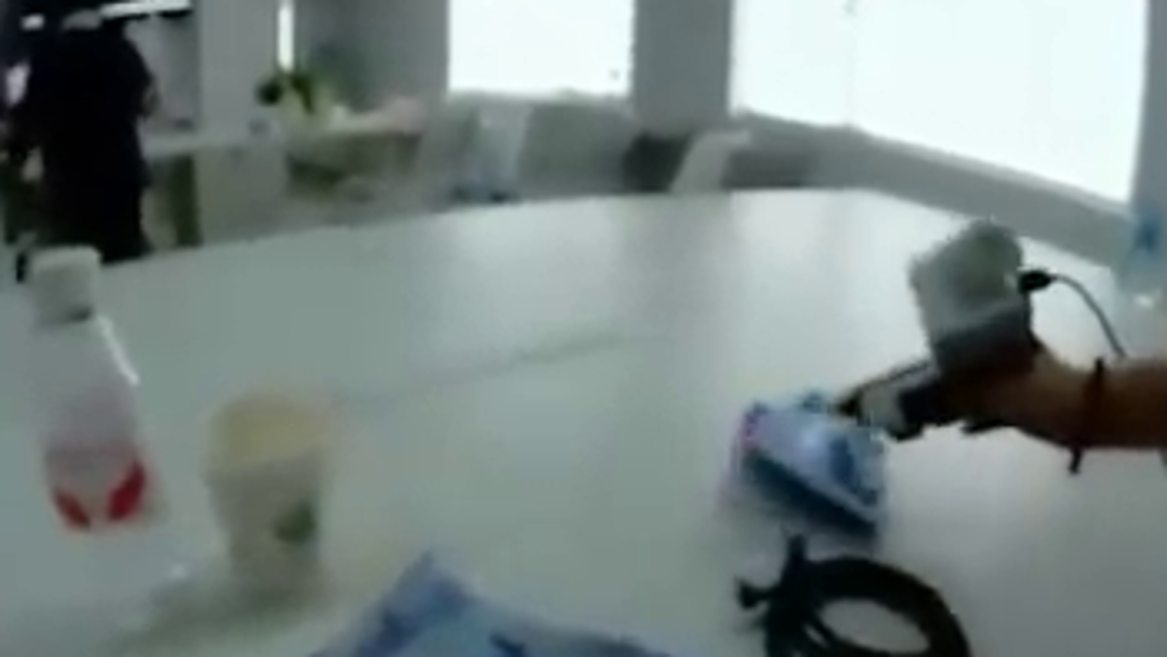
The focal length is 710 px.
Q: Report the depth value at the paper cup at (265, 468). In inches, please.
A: Approx. 12 in.
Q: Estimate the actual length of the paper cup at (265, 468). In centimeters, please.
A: Approx. 10 cm.
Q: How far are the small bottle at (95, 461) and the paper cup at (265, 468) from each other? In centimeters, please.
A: Approx. 7 cm.
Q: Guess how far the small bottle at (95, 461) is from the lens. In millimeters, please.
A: Approx. 256 mm.
